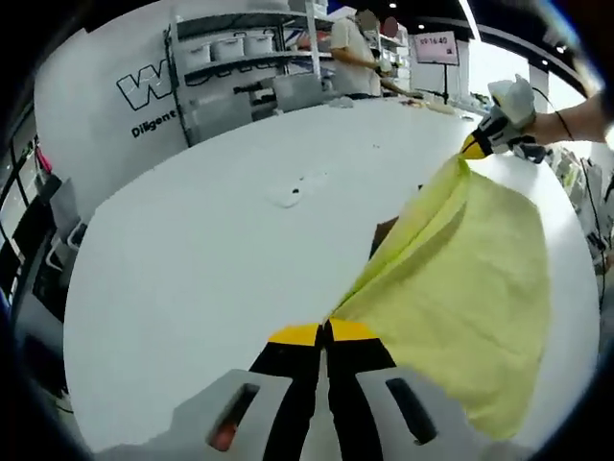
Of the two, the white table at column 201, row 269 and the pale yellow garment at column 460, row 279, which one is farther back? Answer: the white table
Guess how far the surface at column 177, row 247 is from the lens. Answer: 22 centimeters
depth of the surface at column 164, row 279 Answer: 18 centimeters
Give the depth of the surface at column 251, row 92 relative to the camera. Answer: 195 centimeters
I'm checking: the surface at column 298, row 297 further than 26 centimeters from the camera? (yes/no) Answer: no
